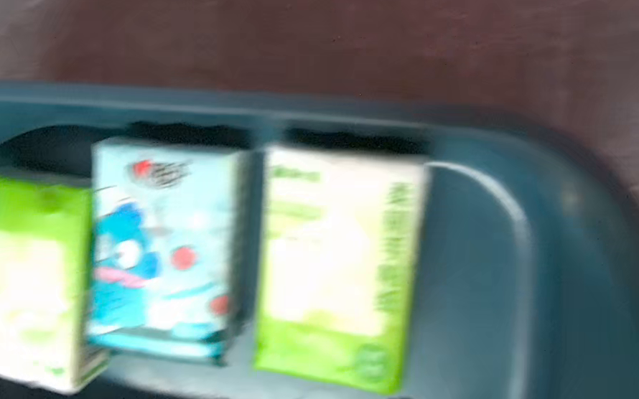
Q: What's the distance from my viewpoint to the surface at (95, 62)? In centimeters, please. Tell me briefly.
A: That's 19.9 cm.
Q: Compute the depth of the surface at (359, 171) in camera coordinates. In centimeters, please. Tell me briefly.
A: It's roughly 15.8 cm from the lens.
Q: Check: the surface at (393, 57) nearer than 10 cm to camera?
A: nope
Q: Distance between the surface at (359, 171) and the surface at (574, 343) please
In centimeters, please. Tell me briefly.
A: About 8.7 cm, straight-line.
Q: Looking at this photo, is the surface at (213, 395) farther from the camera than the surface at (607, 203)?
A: yep
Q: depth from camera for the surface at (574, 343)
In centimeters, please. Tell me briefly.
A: It's roughly 16.4 cm from the lens.
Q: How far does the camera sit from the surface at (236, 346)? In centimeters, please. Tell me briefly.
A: It's about 20.2 cm away.
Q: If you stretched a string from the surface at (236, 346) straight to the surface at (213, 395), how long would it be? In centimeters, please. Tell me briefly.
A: Straight line: 2.3 cm.
